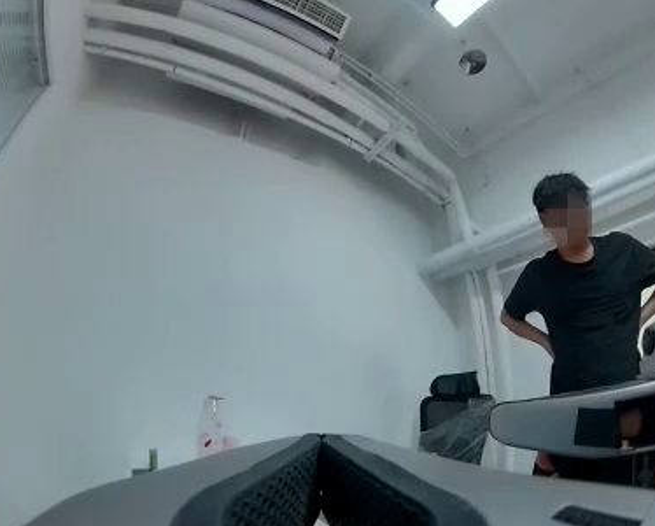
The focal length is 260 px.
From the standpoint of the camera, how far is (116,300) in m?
0.96

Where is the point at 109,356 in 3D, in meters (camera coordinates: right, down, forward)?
(-0.908, 0.358, 0.852)

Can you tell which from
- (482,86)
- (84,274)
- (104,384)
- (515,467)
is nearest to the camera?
(104,384)

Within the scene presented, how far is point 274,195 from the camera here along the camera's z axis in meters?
1.68

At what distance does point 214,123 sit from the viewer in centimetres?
163.5

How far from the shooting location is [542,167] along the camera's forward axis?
1.79 meters

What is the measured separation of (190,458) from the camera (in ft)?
2.83

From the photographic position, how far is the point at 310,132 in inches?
84.40

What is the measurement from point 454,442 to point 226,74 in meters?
2.51

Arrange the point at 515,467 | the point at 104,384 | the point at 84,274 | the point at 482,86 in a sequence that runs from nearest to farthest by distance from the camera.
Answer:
the point at 104,384 < the point at 84,274 < the point at 515,467 < the point at 482,86

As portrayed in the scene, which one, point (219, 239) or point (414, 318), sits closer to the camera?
point (219, 239)

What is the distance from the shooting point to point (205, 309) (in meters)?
1.18

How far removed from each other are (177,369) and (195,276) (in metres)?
0.45

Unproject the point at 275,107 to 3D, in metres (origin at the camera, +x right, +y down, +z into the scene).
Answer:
(-0.322, -1.012, 1.614)

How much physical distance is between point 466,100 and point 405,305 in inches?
77.49

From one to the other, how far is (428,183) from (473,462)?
2.11 meters

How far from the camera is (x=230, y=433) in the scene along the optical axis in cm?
100.7

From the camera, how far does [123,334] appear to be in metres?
0.93

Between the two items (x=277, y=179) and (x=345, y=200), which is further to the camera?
(x=345, y=200)

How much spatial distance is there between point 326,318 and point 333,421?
0.61 meters

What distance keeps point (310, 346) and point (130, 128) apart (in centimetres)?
166.7

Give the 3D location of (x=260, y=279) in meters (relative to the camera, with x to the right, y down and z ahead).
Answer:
(-0.365, 0.086, 1.401)

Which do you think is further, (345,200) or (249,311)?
(345,200)
